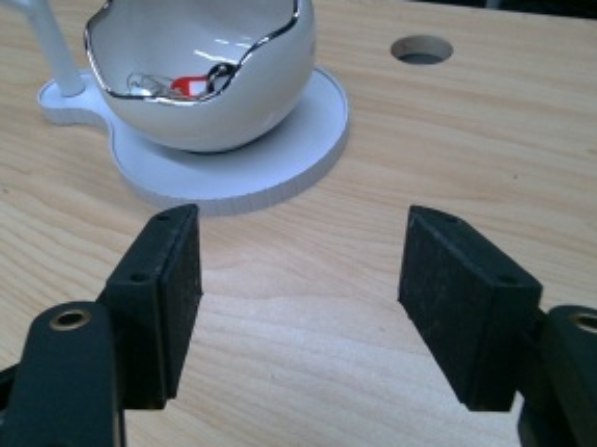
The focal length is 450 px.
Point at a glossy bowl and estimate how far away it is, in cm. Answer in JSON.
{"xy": [200, 40], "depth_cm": 31.4}
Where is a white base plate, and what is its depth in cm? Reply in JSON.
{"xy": [240, 179], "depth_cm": 27.4}
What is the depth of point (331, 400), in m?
0.196
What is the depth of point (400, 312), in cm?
21.9
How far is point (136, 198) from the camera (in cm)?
29.5
